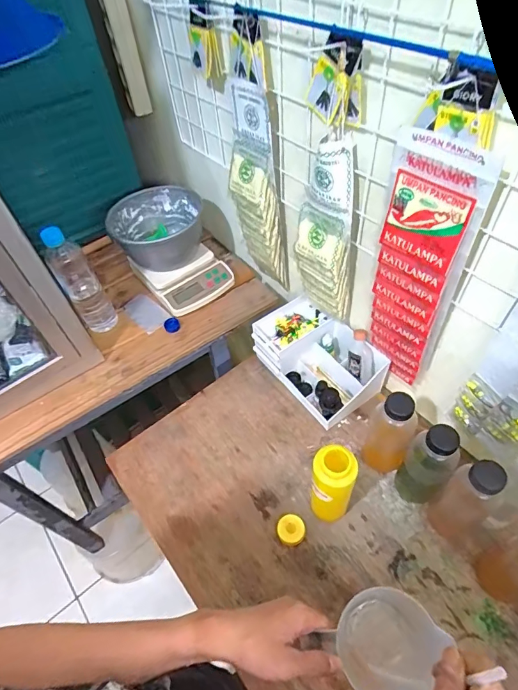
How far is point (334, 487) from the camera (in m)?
0.579
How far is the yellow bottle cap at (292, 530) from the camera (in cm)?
65.6
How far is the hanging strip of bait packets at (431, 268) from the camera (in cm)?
57.4
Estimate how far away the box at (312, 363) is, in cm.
80.2
